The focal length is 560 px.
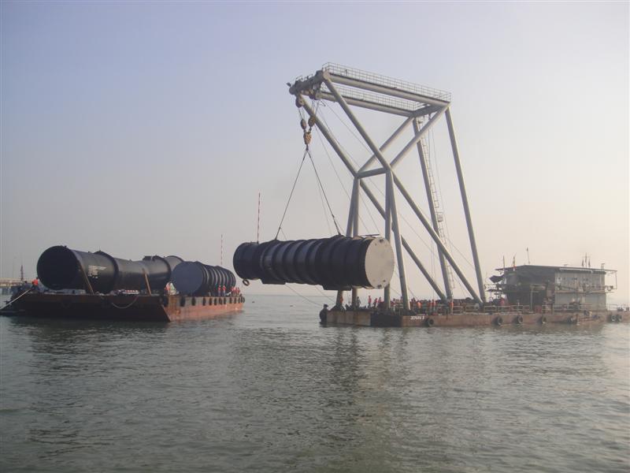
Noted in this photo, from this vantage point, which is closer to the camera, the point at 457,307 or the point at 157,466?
the point at 157,466

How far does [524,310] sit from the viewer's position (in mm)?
55062

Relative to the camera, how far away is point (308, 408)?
15.5m

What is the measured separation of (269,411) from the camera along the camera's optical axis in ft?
49.4

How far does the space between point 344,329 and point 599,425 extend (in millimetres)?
27795

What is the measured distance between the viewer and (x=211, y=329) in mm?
41594

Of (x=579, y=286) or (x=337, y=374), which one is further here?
(x=579, y=286)

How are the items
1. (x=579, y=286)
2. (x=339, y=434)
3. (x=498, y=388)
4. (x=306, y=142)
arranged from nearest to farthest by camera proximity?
(x=339, y=434)
(x=498, y=388)
(x=306, y=142)
(x=579, y=286)

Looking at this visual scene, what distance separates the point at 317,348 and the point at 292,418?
1564 cm

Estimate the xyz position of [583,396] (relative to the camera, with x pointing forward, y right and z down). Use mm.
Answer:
(18422, 8881, 5308)

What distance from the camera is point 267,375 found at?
20719 mm

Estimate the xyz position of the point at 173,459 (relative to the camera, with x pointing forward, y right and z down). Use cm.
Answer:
(1096, -279, 438)

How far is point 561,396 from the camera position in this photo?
60.2 ft

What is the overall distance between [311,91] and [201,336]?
18905 millimetres

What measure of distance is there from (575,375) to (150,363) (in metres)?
17.5

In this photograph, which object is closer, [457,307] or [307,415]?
[307,415]

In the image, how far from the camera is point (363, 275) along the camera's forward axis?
32.9 m

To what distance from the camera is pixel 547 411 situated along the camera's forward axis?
52.5 feet

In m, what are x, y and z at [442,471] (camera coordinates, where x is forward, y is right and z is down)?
(10.63, 2.43, 4.49)

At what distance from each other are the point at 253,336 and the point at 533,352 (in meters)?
17.4

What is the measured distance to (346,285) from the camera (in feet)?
112

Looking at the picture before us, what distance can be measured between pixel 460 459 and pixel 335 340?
23332mm

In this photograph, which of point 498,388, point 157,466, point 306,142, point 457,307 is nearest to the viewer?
point 157,466
